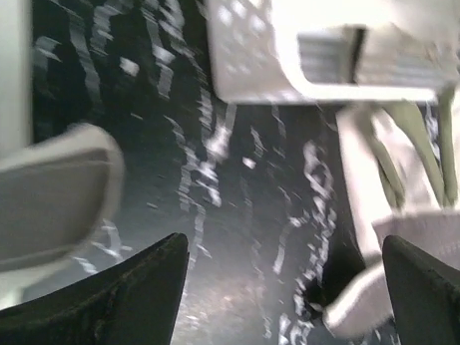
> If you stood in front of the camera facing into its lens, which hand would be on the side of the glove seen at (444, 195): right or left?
left
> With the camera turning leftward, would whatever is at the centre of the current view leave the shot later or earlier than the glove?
later
